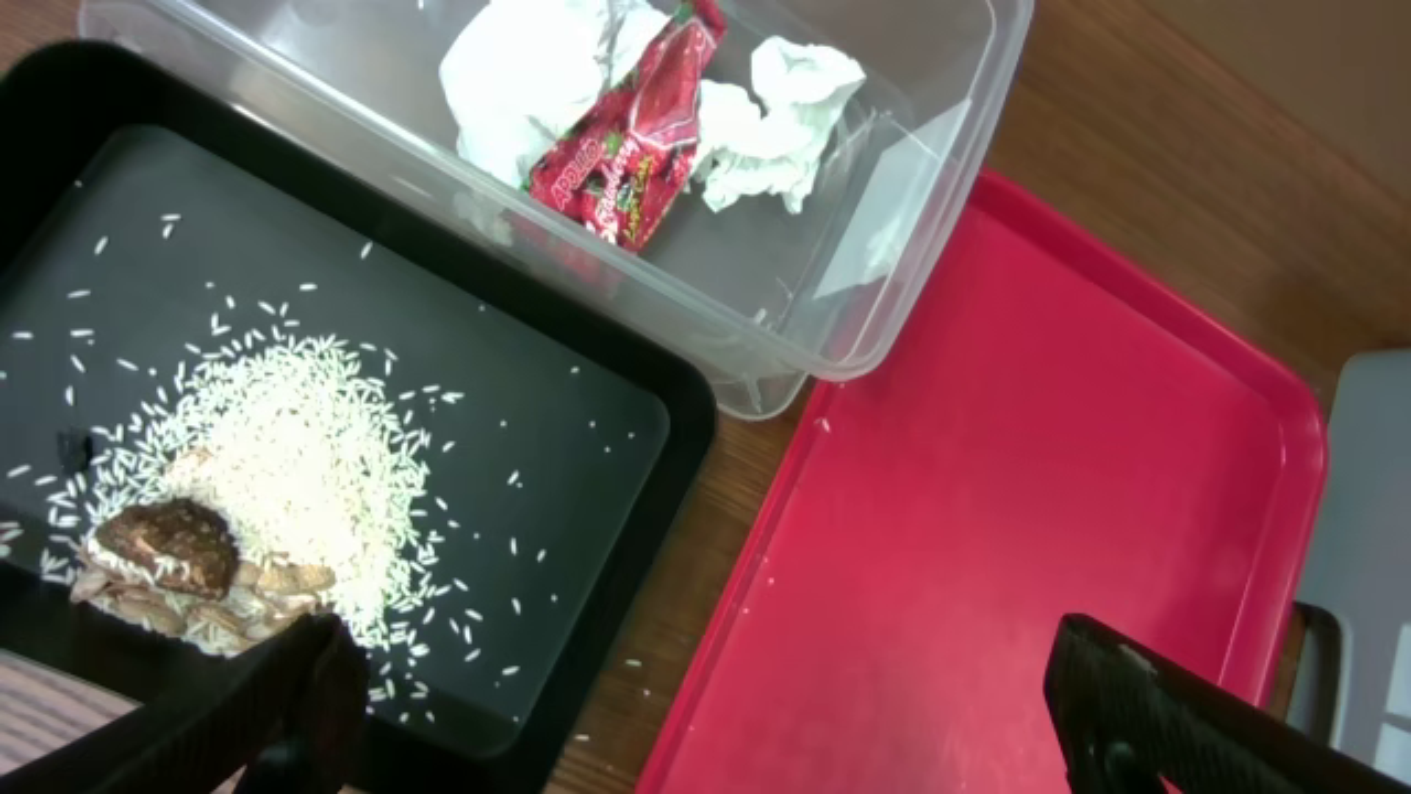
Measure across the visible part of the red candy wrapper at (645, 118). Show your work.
Real size ~ 4.5 cm
Edge pixels: (612, 88), (693, 162)
Size in the image = sqrt((693 - 612)**2 + (162 - 88)**2) = 110 px
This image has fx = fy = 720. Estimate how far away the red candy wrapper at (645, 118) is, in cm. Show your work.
Distance = focal length * real size / size in the image = 720 * 4.5 / 110 = 29.5 cm
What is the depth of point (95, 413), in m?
0.26
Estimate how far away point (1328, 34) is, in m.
0.47
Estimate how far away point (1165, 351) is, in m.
0.40
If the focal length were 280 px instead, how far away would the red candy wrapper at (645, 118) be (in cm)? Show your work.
Distance = focal length * real size / size in the image = 280 * 4.5 / 110 = 11.5 cm
